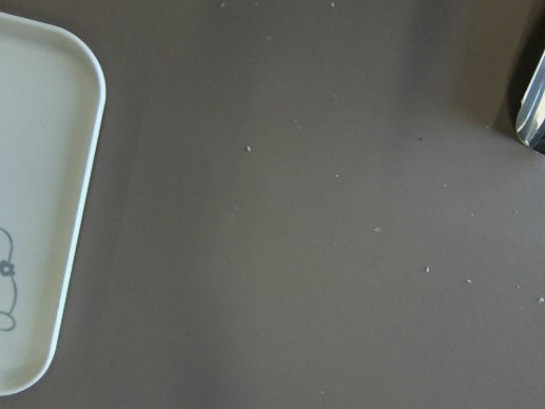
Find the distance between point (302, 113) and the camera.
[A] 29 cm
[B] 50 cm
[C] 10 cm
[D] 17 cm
[A]
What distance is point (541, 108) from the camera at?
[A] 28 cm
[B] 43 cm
[A]
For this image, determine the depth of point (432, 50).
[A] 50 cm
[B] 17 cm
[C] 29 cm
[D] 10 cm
[C]
